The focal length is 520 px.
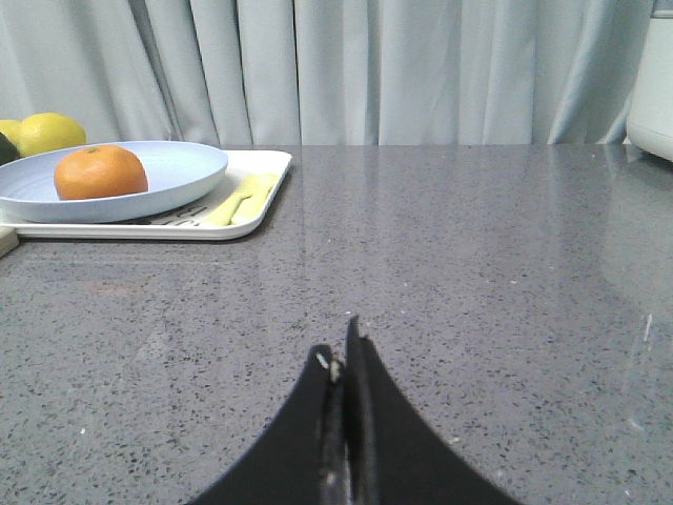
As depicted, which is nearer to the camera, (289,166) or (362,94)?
(289,166)

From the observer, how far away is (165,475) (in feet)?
0.687

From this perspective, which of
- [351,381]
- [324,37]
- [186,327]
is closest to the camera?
[351,381]

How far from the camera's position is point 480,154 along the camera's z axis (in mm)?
675

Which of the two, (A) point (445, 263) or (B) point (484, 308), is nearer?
(B) point (484, 308)

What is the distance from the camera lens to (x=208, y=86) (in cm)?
74.0

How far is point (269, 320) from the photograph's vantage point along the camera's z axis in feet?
1.026

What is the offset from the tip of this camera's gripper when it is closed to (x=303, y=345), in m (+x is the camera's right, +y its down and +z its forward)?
(-0.020, 0.027, 0.172)

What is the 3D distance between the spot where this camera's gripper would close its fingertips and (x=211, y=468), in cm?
12.4

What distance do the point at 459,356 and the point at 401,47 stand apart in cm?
51.0

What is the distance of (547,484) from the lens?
202mm

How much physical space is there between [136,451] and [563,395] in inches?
7.69

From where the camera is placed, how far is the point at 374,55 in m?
0.706

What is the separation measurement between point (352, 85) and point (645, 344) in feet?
1.778

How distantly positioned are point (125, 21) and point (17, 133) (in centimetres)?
21.1

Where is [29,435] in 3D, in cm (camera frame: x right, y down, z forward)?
(-13.5, 8.6, 23.2)

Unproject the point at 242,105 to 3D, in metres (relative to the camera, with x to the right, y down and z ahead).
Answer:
(-0.132, -0.195, 0.752)

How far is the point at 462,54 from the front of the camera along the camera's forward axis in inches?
27.25

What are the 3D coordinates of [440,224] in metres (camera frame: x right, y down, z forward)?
(0.094, -0.014, 0.454)

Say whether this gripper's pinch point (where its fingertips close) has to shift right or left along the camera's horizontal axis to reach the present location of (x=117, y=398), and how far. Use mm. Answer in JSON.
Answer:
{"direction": "left", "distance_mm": 107}

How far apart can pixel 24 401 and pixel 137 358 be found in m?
0.054

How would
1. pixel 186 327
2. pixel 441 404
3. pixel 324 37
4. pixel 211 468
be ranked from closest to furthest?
pixel 211 468 → pixel 441 404 → pixel 186 327 → pixel 324 37

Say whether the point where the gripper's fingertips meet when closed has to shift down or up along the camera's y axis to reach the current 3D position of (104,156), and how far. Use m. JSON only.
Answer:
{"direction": "up", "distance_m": 0.102}

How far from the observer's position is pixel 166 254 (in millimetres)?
405

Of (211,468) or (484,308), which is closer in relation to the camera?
(211,468)

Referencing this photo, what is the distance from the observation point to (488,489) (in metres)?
0.063

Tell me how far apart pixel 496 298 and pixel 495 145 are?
43.1 centimetres
